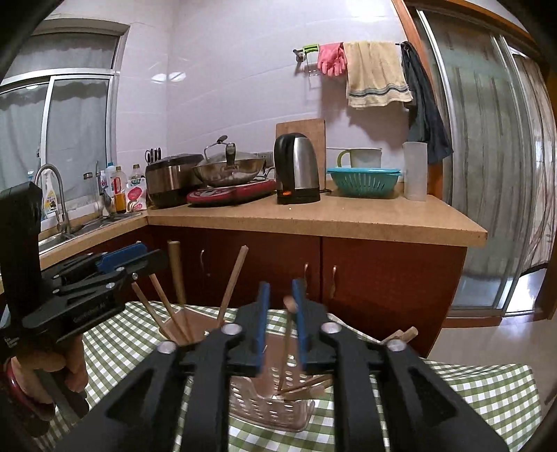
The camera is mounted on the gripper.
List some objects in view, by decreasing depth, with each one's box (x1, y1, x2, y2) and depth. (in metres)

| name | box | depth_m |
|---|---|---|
| clear plastic container | [130, 164, 144, 188] | 0.978 |
| clear plastic container | [111, 166, 127, 213] | 0.928 |
| wooden cutting board | [276, 118, 326, 189] | 0.918 |
| red induction cooker | [187, 179, 276, 206] | 0.783 |
| teal plastic basket | [327, 167, 401, 197] | 0.690 |
| pink rubber glove | [317, 43, 346, 76] | 0.683 |
| beige towel | [344, 41, 413, 108] | 0.666 |
| electric kettle | [274, 133, 320, 204] | 0.641 |
| clear plastic container | [403, 142, 427, 201] | 0.603 |
| wooden stick | [217, 245, 249, 328] | 0.221 |

